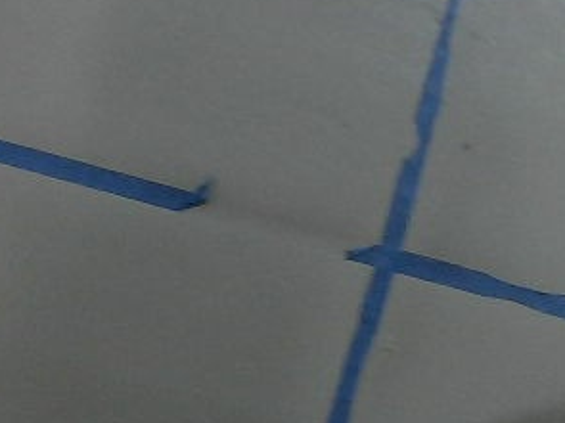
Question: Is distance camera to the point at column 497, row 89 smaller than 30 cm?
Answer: no

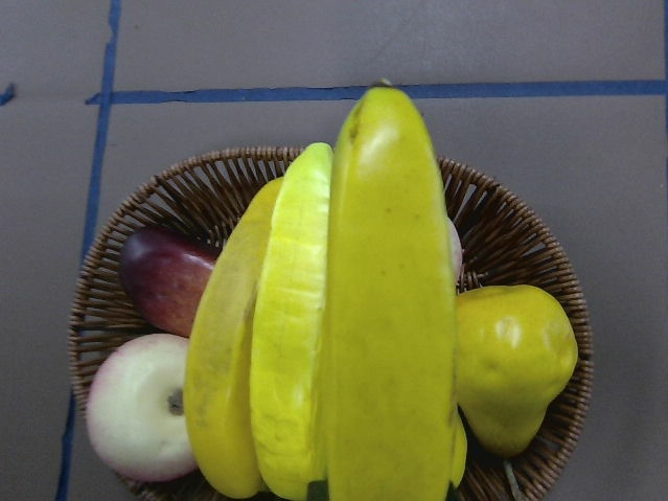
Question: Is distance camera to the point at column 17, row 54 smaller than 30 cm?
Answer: no

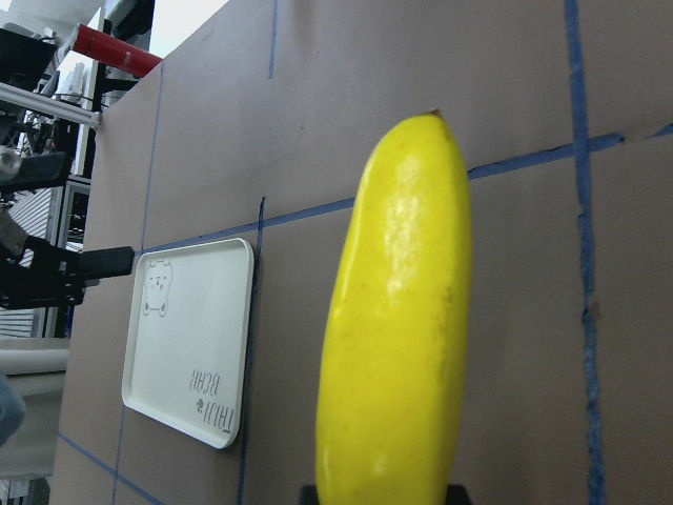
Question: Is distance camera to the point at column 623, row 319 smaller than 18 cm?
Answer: no

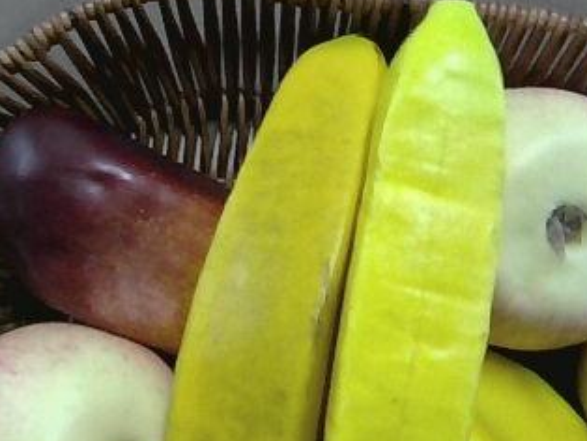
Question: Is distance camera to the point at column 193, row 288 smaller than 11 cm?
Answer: no

